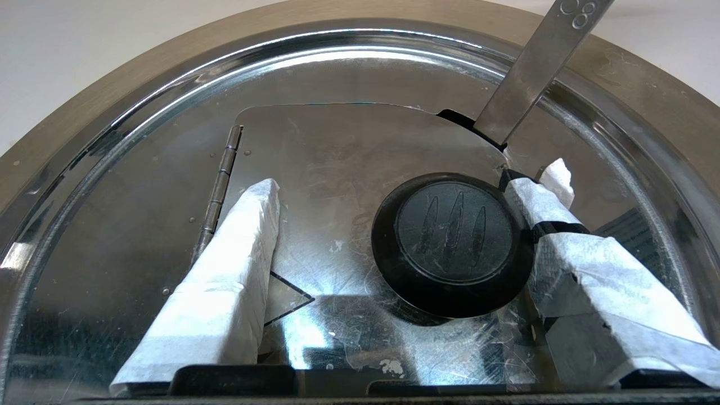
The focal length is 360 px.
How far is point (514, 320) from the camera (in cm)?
10.2
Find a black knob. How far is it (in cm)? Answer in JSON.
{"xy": [453, 237], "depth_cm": 9.3}
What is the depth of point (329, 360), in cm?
9.9
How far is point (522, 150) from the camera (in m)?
0.133
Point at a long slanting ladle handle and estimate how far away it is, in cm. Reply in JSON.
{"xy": [534, 62], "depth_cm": 12.0}
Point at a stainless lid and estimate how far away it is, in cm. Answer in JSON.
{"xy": [349, 146], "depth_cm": 13.4}
